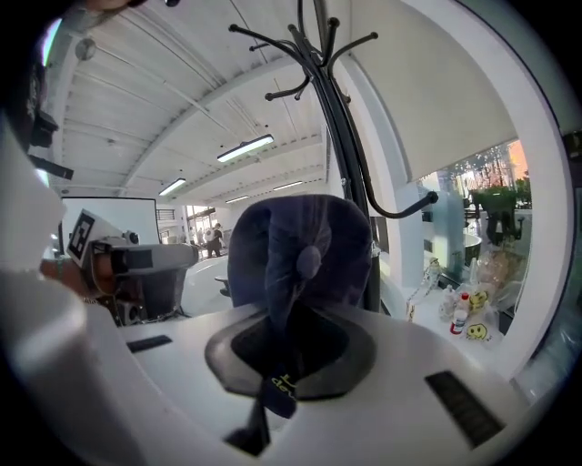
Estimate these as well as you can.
the spot at (184, 200) minus the spot at (383, 222) depth (m):
2.3
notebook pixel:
Not found
the spot at (306, 143) distance from lens (m):
2.8
